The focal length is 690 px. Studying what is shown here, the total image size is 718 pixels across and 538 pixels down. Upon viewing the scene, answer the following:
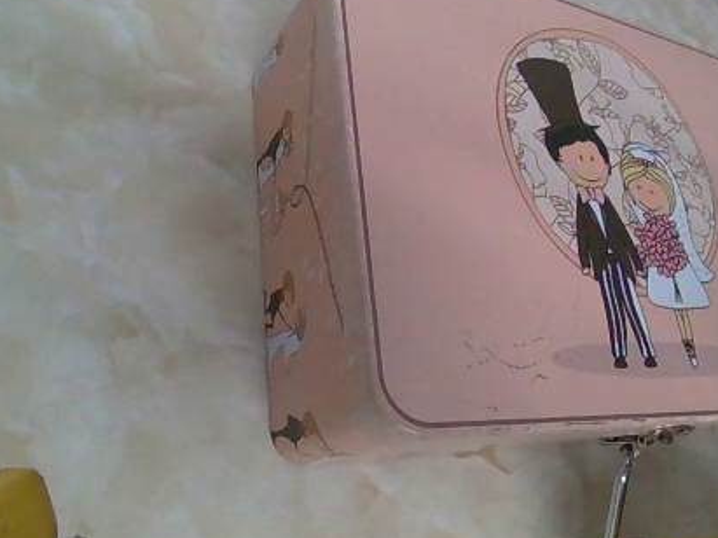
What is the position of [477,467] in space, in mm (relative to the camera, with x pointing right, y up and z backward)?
(50, -83, -287)

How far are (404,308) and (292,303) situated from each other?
5.8 cm

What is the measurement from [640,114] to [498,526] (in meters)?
0.181

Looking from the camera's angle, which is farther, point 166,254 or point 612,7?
point 612,7

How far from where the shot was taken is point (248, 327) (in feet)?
0.860

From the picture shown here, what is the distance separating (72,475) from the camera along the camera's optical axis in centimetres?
21.8

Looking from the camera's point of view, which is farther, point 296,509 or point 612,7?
point 612,7

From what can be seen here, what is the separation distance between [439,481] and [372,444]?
0.085 m

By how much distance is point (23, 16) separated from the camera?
0.264 metres

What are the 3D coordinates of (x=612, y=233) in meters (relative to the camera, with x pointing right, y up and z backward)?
(0.093, 0.013, -0.246)

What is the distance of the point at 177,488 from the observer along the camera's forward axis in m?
0.231

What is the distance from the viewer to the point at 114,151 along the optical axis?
0.262 metres

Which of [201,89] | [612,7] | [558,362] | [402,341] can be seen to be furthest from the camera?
[612,7]

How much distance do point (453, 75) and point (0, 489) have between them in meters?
0.194

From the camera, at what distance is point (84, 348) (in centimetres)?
23.3

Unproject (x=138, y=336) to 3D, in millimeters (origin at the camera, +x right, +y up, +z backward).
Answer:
(-76, -23, -243)

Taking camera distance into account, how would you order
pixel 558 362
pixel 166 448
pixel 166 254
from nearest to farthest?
1. pixel 558 362
2. pixel 166 448
3. pixel 166 254

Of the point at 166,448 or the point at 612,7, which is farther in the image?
the point at 612,7

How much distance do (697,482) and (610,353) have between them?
169 mm

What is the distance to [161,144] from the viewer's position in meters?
0.272

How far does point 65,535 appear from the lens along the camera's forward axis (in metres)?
0.212

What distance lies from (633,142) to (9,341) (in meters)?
0.240

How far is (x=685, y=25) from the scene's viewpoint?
0.504 m
